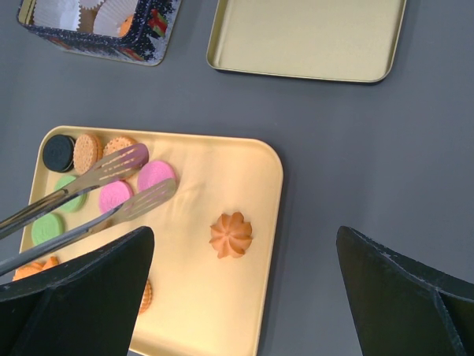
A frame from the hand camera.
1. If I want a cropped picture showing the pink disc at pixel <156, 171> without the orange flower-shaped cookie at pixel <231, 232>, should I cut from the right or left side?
right
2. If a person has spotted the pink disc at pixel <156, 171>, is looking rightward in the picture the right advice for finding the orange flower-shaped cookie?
yes
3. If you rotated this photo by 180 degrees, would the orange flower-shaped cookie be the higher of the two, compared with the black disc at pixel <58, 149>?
yes
